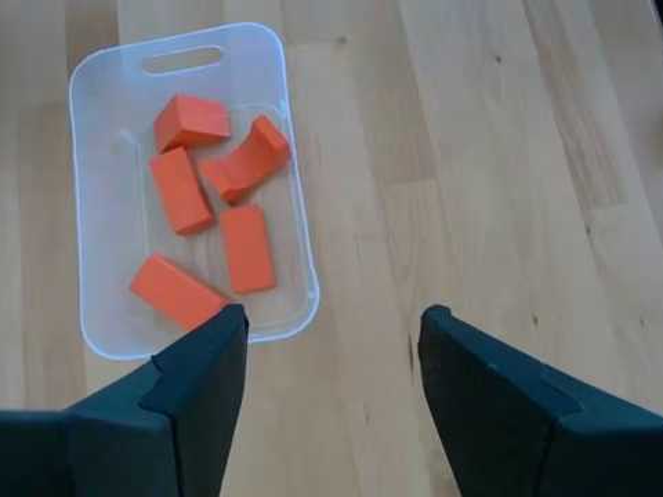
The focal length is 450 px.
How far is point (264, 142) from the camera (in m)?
0.326
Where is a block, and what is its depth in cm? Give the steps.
Location: (177, 294)
Edge pixels: (163, 314), (191, 275)
Span in the image = √((191 − 163)² + (314 − 275)²) = 48 px
Physical span ≈ 3.3 cm
Depth = focal length × physical span ÷ span in the image = 450 × 3.3 ÷ 48 = 30.9 cm
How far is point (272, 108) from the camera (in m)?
0.357
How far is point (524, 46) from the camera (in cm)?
34.9
